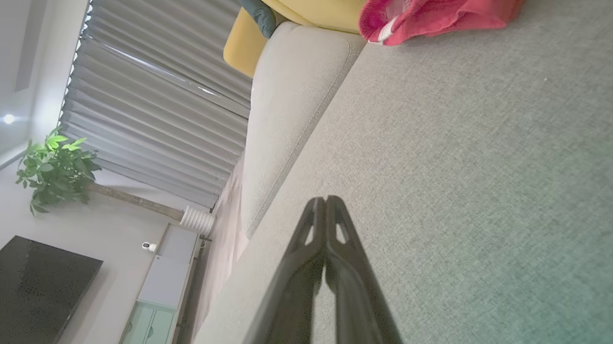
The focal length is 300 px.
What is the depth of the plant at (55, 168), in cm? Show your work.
Actual span: about 64.8 cm
Opposite edges: (42, 142), (72, 201)
Span in pixels = sqrt((72 - 42)^2 + (201 - 142)^2) = 66 px
Depth = focal length * actual span / span in pixels = 300 * 64.8 / 66 = 294.5 cm
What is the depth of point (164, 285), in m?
2.547
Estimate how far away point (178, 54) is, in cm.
338.1
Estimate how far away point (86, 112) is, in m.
3.473
